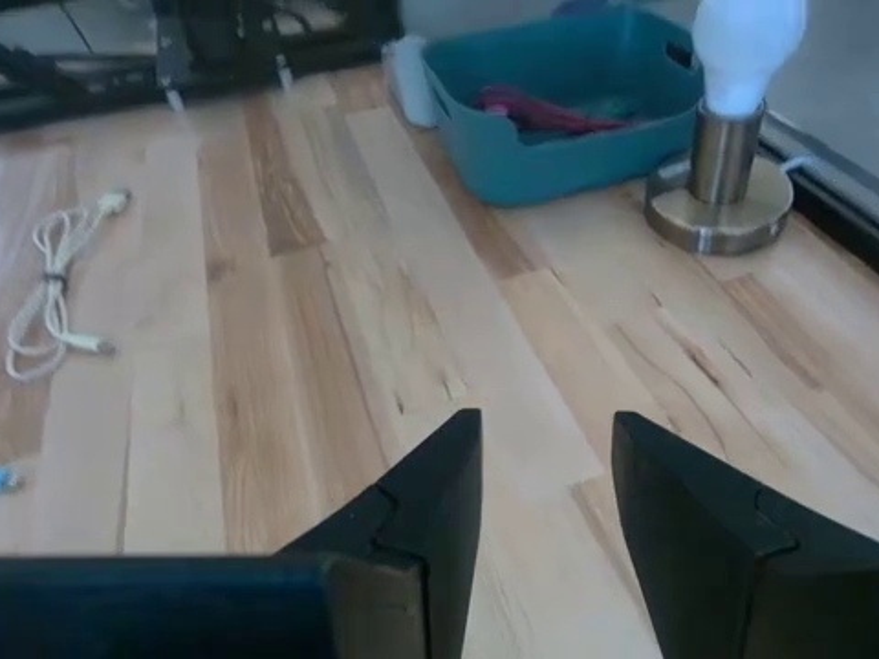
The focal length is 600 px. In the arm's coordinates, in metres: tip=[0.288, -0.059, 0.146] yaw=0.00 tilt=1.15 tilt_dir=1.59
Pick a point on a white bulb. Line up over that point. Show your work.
White bulb: pixel (749, 30)
Where the gripper would land: below the picture
Error right in the picture ≈ 0.123 m
Error up in the picture ≈ 0.271 m
Picture right, in the arm's axes = (cos(yaw), sin(yaw)) = (cos(0.00), sin(0.00)) = (1.000, 0.000)
Picture up, in the arm's axes = (-sin(yaw), cos(yaw)) = (0.000, 1.000)
Move = error right × picture right + error up × picture up = 0.123 × (1.000, 0.000) + 0.271 × (0.000, 1.000) = (0.123, 0.271) m
New position = tip + move = (0.288, -0.059) + (0.123, 0.271) = (0.411, 0.212) m
Length of the move = √(0.123² + 0.271²) = 0.298 m
Lined up before the move (within 0.02 m)? 0.298 ≥ 0.02, so no
